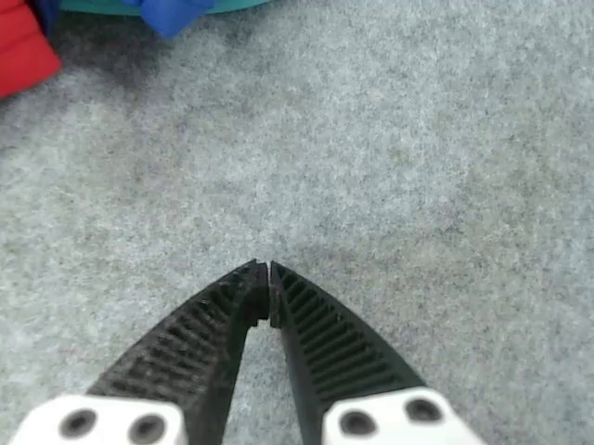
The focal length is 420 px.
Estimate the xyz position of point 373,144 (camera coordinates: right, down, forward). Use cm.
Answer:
(2.8, -2.5, 14.3)

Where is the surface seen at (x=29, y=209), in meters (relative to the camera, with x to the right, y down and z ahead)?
(-0.084, -0.003, 0.136)

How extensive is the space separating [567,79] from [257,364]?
14.5cm

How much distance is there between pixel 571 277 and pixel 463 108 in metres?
0.069

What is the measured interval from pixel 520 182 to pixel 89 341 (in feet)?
0.498

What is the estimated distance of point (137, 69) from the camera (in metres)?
0.141

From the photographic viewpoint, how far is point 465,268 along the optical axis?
142 millimetres

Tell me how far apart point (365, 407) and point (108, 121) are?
0.386 feet

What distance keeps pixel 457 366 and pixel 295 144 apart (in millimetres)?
91

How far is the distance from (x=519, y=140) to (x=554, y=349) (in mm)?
72

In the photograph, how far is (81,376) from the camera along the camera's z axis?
0.133 meters

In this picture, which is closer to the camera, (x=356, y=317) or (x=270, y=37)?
(x=356, y=317)

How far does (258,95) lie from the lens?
14.2 cm

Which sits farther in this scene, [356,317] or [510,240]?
[510,240]

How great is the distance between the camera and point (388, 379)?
0.086 meters

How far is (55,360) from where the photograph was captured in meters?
0.133

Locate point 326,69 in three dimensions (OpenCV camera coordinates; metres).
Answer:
(0.012, -0.051, 0.144)

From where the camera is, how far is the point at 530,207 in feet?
0.475

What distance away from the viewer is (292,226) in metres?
0.139

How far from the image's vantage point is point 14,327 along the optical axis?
0.133 metres

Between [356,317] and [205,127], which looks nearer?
[356,317]
